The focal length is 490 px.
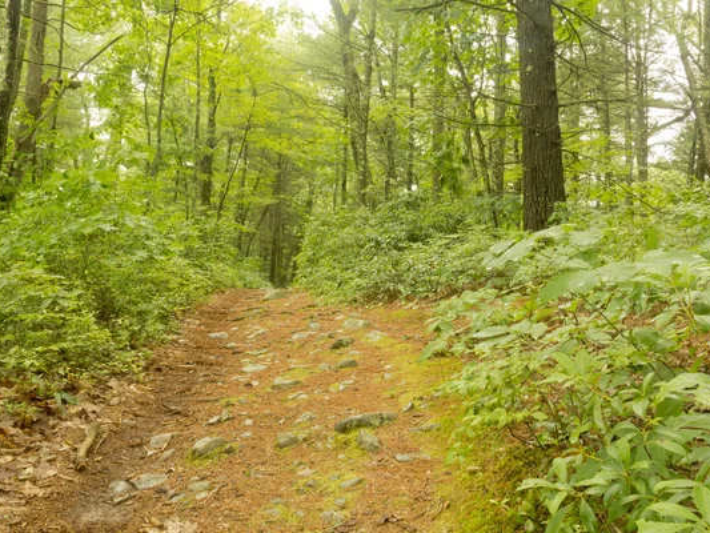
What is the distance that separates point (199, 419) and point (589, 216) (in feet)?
14.8

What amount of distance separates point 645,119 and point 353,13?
30.0 feet

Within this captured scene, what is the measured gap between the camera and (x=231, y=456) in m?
3.71

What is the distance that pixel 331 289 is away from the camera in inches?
412

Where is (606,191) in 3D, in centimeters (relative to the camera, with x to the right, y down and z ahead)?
(314, -94, 602)

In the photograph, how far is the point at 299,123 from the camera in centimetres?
1704

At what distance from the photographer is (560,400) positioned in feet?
8.99

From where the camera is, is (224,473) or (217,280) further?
(217,280)

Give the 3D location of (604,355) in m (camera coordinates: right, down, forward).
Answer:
(1.08, 0.38, 2.10)

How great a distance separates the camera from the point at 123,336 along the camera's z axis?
5612 millimetres

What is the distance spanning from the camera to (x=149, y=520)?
9.65ft

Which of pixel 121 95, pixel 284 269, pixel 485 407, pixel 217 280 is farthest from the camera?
pixel 284 269

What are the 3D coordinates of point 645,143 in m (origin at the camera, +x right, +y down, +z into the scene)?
(9.97, -4.23, 16.58)

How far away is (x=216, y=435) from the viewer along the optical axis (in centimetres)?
409

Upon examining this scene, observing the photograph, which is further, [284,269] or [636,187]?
[284,269]

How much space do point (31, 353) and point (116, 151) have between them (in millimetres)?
3744

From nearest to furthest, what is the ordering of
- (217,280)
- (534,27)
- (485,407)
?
(485,407) → (534,27) → (217,280)

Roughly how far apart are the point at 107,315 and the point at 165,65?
7256 mm

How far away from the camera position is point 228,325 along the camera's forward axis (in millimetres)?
8371

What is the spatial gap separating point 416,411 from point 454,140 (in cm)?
411

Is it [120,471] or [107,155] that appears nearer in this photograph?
[120,471]

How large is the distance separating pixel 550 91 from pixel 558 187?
1.16 meters

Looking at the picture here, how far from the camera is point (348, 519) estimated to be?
8.97ft
